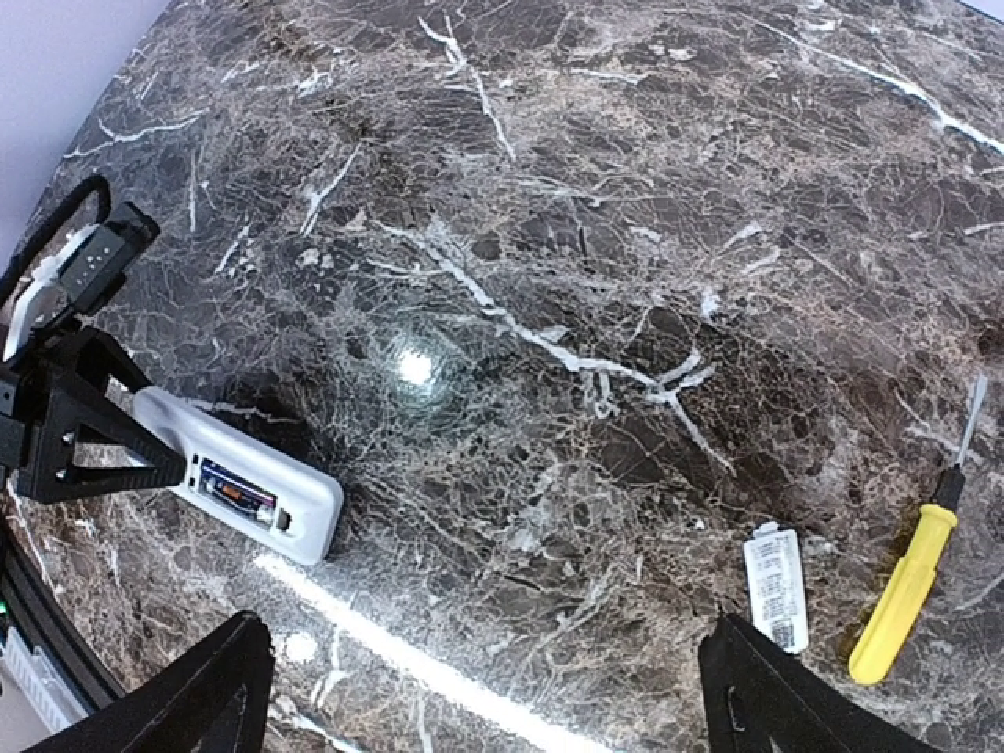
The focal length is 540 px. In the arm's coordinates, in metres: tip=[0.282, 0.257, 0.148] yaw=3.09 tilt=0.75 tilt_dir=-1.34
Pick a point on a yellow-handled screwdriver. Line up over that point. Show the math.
Yellow-handled screwdriver: pixel (901, 603)
Spot straight below the gripper: (572, 576)
Gap right in the picture ≈ 0.145 m
Gap up in the picture ≈ -0.024 m
Picture right, in the arm's axes = (cos(yaw), sin(yaw)) = (cos(3.09), sin(3.09)) = (-0.999, 0.052)
Picture up, in the arm's axes = (-sin(yaw), cos(yaw)) = (-0.052, -0.999)
Move = gap right × picture right + gap up × picture up = 0.145 × (-0.999, 0.052) + (-0.024) × (-0.052, -0.999) = (-0.144, 0.032) m
Target = tip + move = (0.282, 0.257) + (-0.144, 0.032) = (0.138, 0.289) m
Length of the move = √((-0.144)² + 0.032²) = 0.148 m
Lined up already (within 0.02 m)? 0.148 ≥ 0.02, so no
